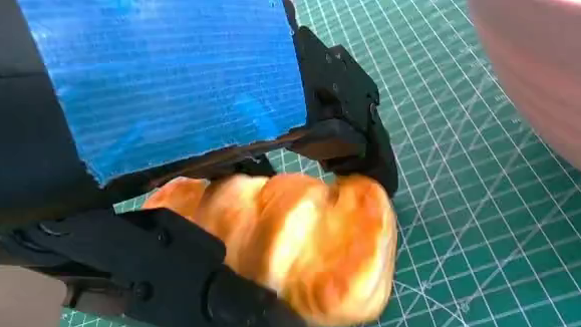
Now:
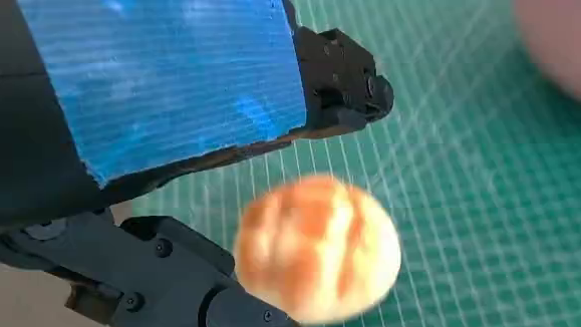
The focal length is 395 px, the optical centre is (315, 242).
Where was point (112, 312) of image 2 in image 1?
on the gripper
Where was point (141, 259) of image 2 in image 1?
on the gripper
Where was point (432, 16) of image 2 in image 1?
[418, 101]
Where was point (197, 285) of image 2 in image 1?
on the gripper
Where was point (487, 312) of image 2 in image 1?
out of view
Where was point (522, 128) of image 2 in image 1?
out of view
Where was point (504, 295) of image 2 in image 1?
out of view
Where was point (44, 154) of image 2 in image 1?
on the gripper
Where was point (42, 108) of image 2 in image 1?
on the gripper
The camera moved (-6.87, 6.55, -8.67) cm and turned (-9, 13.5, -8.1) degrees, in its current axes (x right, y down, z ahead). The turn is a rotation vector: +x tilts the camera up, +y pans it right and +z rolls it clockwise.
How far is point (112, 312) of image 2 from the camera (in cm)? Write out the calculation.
In image 1: it moves with the camera, so can't triangulate
Estimated depth ≈ 7.6 cm
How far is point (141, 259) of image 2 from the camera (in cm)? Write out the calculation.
In image 1: it moves with the camera, so can't triangulate
Estimated depth ≈ 7.9 cm
